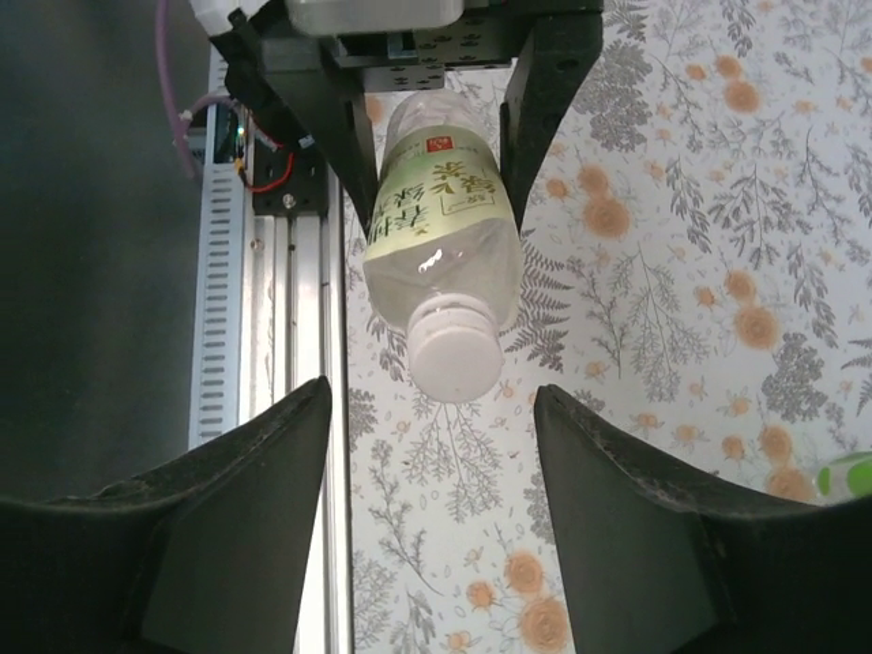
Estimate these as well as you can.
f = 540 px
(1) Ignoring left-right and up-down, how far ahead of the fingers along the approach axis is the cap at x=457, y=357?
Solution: about 18 mm
